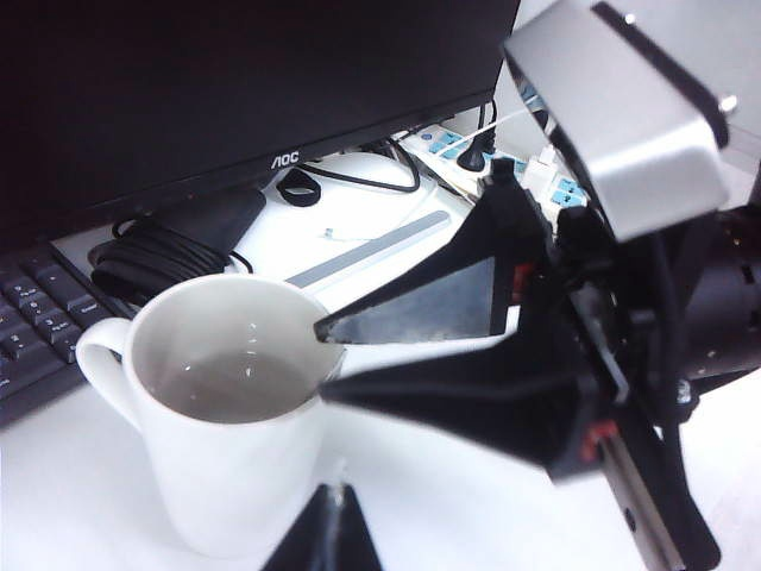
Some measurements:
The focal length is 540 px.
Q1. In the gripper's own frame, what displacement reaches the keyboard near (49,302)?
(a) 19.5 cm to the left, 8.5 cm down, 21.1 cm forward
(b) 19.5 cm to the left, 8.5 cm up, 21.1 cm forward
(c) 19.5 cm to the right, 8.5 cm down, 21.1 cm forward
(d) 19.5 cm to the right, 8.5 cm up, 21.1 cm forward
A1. (a)

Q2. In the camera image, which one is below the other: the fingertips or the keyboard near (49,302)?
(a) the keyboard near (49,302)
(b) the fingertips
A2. (b)

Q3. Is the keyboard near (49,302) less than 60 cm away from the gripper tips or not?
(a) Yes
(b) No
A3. (a)

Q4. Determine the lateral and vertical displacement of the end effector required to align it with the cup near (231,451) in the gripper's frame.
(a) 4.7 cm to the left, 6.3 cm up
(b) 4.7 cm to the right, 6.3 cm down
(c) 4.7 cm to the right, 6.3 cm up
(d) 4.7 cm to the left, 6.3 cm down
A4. (d)

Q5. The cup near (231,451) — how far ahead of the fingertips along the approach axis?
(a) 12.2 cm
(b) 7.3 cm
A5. (b)

